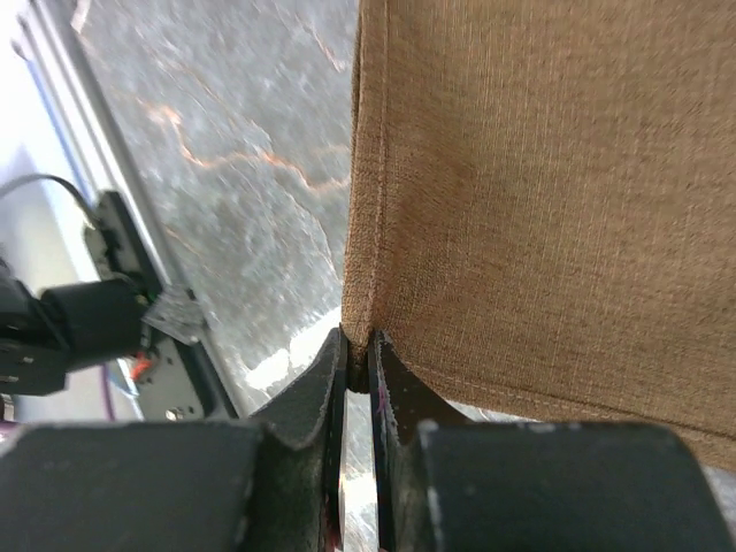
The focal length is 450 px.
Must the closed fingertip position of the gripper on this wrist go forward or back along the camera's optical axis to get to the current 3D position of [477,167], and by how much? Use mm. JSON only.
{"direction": "forward", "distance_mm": 23}

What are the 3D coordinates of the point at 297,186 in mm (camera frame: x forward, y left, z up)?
(247, 38, 50)

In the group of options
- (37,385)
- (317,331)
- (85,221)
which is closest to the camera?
(317,331)

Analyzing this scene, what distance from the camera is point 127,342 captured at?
1.060 ft

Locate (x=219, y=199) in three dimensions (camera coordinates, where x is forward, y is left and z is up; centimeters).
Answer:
(28.9, 9.5, 5.0)

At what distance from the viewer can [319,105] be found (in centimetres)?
23.0

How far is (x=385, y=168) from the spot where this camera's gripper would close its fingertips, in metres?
0.06

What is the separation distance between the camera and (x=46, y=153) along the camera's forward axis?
0.43 meters

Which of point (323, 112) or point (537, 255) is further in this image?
point (323, 112)

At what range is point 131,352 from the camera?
0.33m

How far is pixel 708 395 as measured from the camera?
146mm

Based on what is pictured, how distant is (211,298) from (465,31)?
0.23 meters

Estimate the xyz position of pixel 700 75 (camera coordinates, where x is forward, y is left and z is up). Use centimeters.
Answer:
(13.4, -10.0, 6.1)

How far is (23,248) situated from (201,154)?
0.36 meters

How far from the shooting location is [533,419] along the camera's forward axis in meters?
0.17

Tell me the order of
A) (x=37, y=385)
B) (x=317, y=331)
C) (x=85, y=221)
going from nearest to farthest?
(x=317, y=331), (x=37, y=385), (x=85, y=221)

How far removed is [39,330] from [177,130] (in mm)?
155

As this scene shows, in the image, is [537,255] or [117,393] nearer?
[537,255]

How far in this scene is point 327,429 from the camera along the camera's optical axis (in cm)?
7.4

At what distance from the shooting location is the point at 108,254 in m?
0.36

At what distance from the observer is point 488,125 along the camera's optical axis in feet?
0.56

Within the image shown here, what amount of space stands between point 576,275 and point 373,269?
0.07m

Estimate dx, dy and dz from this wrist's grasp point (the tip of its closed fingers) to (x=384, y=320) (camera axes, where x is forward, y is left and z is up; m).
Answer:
(0.007, -0.008, 0.006)

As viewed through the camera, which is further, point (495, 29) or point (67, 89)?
point (67, 89)

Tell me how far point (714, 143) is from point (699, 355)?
0.221ft

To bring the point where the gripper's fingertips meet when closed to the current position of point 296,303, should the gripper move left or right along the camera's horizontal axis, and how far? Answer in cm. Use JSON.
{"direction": "left", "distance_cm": 3.9}

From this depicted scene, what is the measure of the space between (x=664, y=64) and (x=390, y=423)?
0.14m
